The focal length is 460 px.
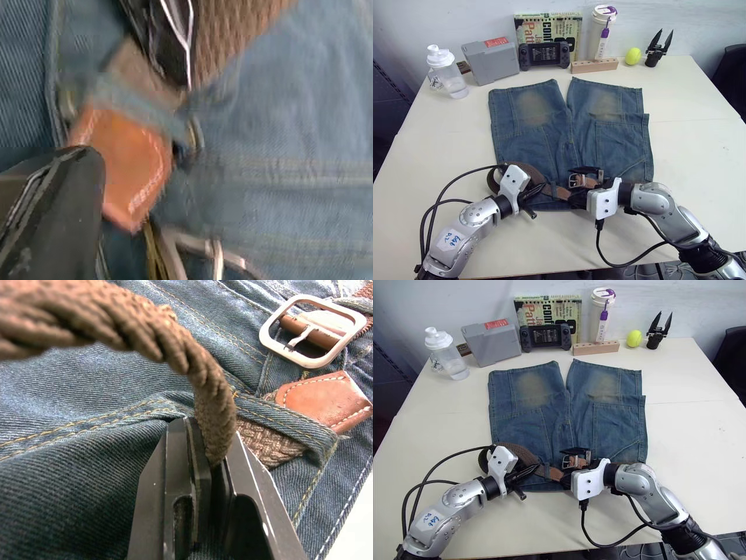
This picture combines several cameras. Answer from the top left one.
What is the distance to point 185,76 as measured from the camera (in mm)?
164

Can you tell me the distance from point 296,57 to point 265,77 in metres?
0.038

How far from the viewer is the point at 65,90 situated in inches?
5.46

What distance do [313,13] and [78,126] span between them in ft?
0.679

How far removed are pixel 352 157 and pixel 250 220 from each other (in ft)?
0.306

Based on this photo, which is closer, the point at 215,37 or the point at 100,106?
the point at 100,106

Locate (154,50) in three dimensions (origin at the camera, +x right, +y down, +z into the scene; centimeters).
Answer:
(-1.1, -3.2, 16.3)

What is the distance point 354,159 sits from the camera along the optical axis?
235mm

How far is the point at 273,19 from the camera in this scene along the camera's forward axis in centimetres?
15.9

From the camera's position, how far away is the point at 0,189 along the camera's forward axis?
74 millimetres

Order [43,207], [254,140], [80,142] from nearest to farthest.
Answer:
[43,207], [80,142], [254,140]

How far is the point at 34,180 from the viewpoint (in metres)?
0.077

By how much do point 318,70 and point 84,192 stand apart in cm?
19.8

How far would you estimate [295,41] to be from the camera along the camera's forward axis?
0.837ft

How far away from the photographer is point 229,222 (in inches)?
6.38

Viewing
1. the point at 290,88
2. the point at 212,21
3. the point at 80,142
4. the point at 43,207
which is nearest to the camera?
the point at 43,207

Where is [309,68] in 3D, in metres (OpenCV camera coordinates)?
(0.069, -0.040, 0.252)

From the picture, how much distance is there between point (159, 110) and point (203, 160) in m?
0.028

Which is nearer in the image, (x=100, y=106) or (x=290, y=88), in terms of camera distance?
(x=100, y=106)

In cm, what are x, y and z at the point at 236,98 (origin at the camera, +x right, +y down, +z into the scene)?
(2.2, -1.8, 19.8)

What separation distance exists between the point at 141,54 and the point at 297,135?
0.295 feet

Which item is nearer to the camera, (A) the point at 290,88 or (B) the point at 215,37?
(B) the point at 215,37

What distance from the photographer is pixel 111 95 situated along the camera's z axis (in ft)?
0.440
